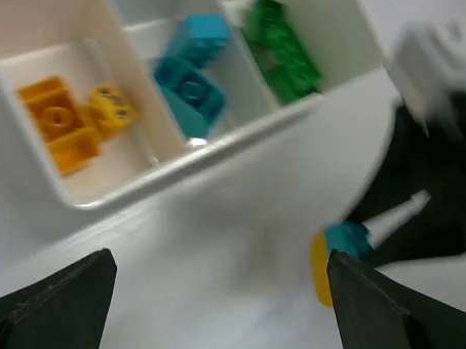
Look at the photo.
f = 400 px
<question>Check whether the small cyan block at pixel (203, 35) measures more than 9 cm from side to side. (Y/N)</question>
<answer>N</answer>
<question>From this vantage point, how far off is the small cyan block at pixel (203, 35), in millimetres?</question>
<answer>294 mm</answer>
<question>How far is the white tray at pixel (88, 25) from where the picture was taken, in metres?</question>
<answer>0.303 m</answer>
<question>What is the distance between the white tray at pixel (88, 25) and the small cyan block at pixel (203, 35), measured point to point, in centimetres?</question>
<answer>8.9 cm</answer>
